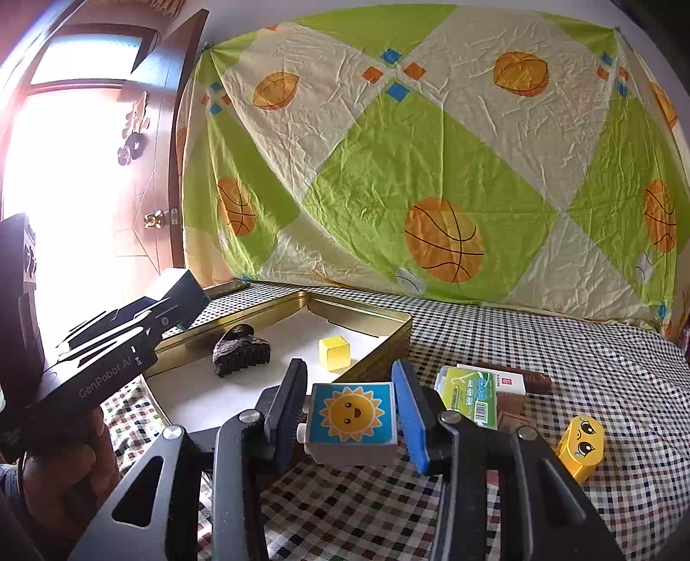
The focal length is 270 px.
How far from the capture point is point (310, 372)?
287 millimetres

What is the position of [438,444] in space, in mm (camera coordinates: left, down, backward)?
(-27, 44, -68)

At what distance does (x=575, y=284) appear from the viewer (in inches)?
14.80

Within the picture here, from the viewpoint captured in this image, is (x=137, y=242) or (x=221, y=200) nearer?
(x=221, y=200)

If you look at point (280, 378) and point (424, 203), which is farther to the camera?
point (424, 203)

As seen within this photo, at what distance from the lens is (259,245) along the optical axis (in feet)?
2.08

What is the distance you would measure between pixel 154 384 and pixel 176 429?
238 mm

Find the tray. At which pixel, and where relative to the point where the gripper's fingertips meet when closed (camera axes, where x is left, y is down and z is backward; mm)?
(390, 345), offset (-43, 14, -142)

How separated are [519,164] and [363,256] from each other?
37.4 cm

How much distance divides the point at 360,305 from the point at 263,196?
16.02 inches

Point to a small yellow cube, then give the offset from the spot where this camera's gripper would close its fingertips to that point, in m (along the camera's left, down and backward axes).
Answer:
(334, 353), offset (0.016, 0.025, -0.157)

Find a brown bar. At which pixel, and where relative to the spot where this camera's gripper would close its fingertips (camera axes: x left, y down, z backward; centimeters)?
(539,382), offset (-21.0, 5.8, -9.7)

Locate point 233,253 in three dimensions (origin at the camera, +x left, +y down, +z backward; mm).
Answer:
(311, -118, -670)

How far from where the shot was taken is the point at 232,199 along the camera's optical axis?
61.6 cm

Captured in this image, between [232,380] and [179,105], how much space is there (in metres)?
0.90

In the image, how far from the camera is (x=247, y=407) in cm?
22.2

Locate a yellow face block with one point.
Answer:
(579, 446)

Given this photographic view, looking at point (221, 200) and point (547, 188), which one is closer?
point (547, 188)

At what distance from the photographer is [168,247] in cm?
72.9

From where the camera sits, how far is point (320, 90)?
454 mm

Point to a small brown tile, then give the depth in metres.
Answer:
(512, 416), 0.182 metres

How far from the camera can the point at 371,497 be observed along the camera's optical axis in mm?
141
